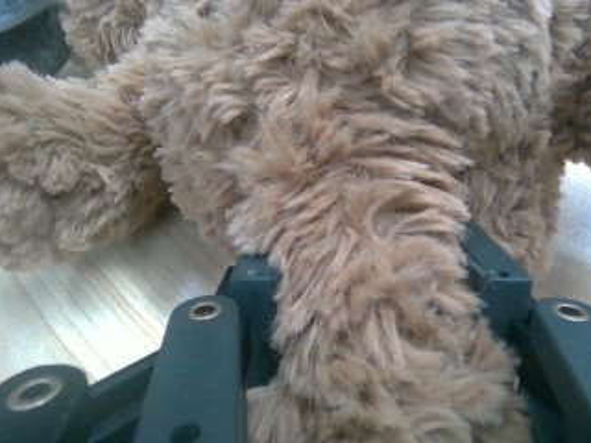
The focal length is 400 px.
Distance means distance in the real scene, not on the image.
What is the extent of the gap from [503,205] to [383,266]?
4.0cm

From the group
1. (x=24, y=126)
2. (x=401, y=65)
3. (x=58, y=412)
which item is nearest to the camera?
(x=58, y=412)

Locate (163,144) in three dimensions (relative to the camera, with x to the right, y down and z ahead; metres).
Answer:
(-0.034, -0.020, 0.107)

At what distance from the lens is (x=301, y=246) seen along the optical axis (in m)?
0.076

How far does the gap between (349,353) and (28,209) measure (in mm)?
111

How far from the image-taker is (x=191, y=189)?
0.104m

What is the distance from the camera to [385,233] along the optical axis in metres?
0.074

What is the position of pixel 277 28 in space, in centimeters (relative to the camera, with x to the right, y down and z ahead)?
(-0.3, -3.9, 8.2)

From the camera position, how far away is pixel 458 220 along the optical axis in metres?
0.075

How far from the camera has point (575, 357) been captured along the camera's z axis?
5.6cm

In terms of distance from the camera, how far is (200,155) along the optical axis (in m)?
0.094

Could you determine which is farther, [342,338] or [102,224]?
[102,224]

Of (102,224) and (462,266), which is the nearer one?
(462,266)

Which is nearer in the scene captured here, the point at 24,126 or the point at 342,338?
the point at 342,338

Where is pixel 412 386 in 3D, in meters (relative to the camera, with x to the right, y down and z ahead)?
(0.019, 0.027, 0.065)

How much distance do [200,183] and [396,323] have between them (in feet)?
0.185

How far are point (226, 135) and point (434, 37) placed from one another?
47 mm

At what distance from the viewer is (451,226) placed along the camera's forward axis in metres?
0.074

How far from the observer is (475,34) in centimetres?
7.4

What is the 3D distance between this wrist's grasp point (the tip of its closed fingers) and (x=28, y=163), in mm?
97

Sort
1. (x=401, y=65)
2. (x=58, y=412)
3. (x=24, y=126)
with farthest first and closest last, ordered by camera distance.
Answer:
(x=24, y=126) → (x=401, y=65) → (x=58, y=412)

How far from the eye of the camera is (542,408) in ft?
0.210

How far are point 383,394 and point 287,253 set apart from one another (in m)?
0.029

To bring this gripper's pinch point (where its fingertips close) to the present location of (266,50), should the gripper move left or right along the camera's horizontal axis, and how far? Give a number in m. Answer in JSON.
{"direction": "left", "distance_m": 0.024}

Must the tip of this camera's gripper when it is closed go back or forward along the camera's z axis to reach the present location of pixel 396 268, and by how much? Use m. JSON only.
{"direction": "back", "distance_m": 0.040}

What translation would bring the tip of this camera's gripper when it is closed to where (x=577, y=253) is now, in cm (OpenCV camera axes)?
(9.5, 0.7, 4.1)

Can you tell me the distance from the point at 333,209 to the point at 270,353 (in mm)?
30
